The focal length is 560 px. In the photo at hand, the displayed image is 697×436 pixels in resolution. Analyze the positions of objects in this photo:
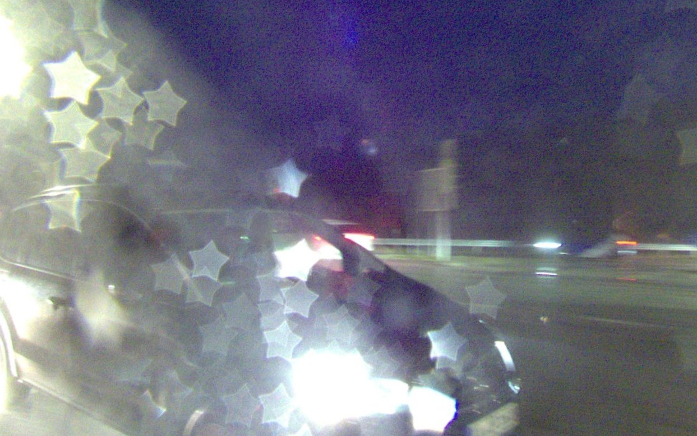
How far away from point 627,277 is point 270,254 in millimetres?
13040

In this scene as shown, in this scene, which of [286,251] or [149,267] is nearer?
[286,251]

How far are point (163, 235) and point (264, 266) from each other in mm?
983

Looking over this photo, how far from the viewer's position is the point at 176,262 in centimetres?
496

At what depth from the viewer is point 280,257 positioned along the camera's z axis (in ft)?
15.2

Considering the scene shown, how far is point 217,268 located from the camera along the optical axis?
4.37 meters

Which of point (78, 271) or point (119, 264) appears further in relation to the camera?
point (119, 264)

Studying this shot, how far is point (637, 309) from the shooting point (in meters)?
9.28

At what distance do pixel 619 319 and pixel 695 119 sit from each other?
38.5ft

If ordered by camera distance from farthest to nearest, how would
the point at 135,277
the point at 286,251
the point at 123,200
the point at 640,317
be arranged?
the point at 640,317 → the point at 135,277 → the point at 286,251 → the point at 123,200

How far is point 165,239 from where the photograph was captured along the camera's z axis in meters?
4.95

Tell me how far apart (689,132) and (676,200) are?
6.59ft

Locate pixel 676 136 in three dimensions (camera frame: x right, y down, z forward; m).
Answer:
(10.07, -2.45, 17.59)

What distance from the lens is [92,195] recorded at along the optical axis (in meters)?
3.98

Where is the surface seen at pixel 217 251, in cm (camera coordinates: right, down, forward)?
(-109, 27, 459)

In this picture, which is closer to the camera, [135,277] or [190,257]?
[190,257]

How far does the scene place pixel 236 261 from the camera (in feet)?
15.4

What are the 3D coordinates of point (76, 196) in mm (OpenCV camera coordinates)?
(-1837, -143, 3706)

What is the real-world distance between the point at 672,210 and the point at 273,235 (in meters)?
17.0

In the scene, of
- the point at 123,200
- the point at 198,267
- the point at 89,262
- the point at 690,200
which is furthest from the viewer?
the point at 690,200

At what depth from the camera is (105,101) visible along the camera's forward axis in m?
2.83

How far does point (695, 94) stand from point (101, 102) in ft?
61.4

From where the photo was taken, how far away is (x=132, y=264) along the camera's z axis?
18.8ft
